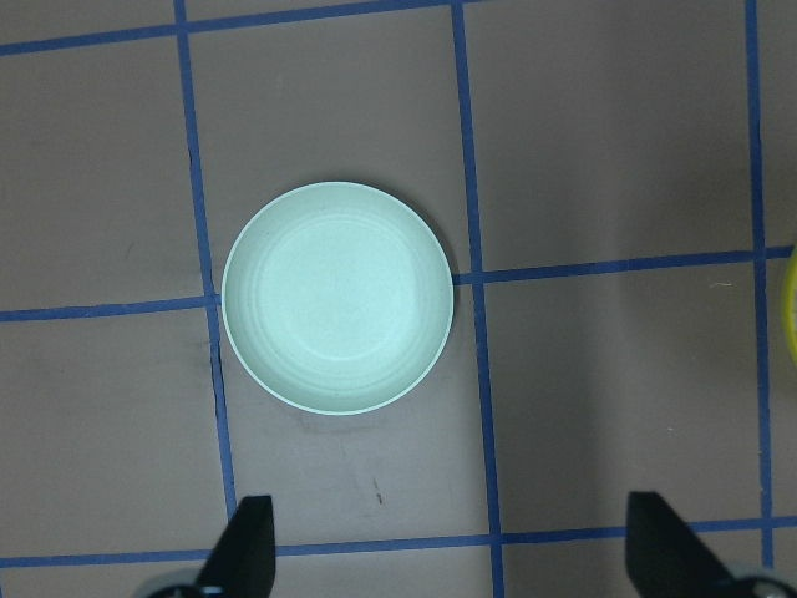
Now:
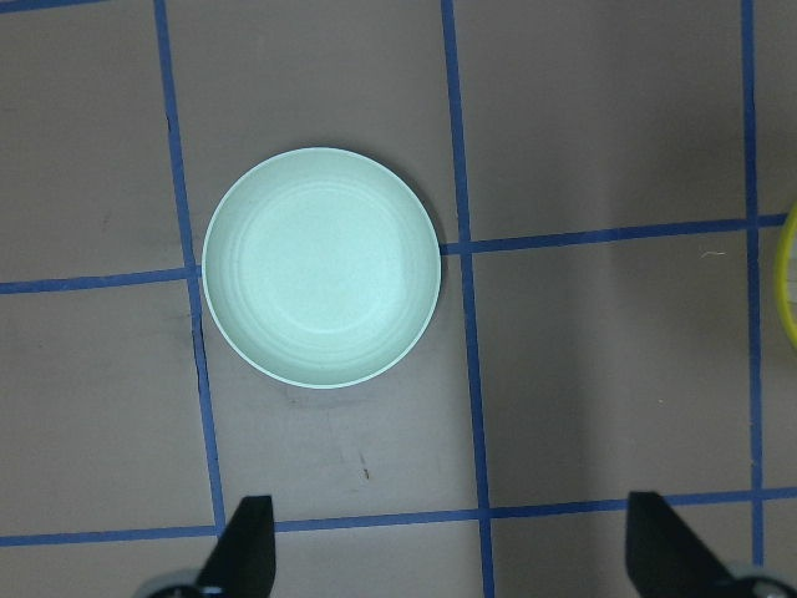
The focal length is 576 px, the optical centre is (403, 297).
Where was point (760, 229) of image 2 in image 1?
[767, 261]
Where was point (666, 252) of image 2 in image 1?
[675, 283]
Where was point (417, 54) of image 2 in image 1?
[431, 90]
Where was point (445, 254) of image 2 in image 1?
[457, 284]
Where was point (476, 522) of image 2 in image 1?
[487, 548]
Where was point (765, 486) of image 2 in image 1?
[774, 514]
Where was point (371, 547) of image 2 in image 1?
[384, 571]
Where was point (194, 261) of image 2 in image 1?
[214, 289]
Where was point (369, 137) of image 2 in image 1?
[384, 171]
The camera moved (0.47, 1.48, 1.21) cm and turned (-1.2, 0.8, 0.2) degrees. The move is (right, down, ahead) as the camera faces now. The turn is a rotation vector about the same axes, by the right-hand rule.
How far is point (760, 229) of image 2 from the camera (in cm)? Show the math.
Same point in image 1: (767, 261)
Lens distortion: small
With the camera's turn undone = (767, 261) rotated by (1.2, -0.8, -0.2) degrees = (756, 248)
Disparity in y = 248 − 229 = 19 px
Pixels from centre = 248 − 297 = -49 px
Depth = (focal length × move down − pixels from centre × move ahead) ÷ disparity = (576 × 1.48 − (-49) × 1.21) ÷ 19 = (852.48 − (-59.29)) ÷ 19 = 911.77 ÷ 19 = 48.0 cm
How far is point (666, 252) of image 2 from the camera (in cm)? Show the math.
Same point in image 1: (675, 283)
Lens distortion: small
With the camera's turn undone = (675, 283) rotated by (1.2, -0.8, -0.2) degrees = (665, 270)
Disparity in y = 270 − 252 = 18 px
Pixels from centre = 270 − 297 = -27 px
Depth = (focal length × move down − pixels from centre × move ahead) ÷ disparity = (576 × 1.48 − (-27) × 1.21) ÷ 18 = (852.48 − (-32.67)) ÷ 18 = 885.15 ÷ 18 = 49.2 cm
